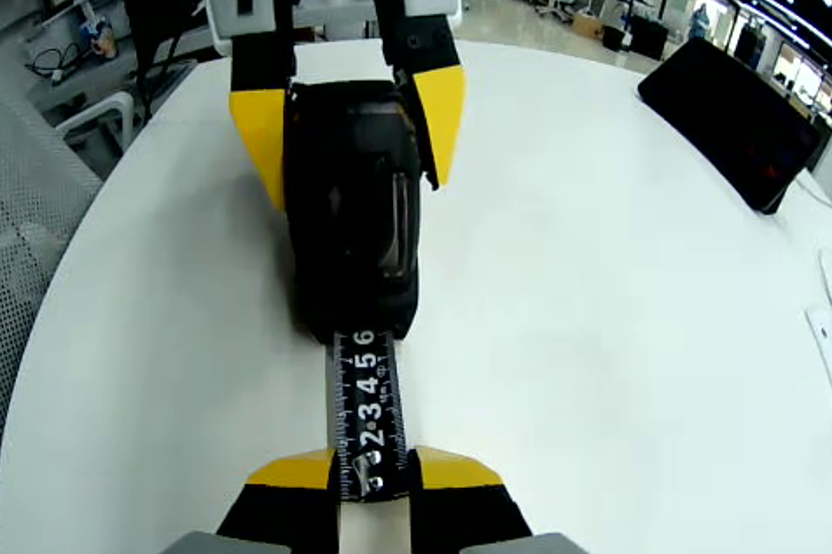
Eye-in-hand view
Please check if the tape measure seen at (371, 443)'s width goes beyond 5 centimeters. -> no
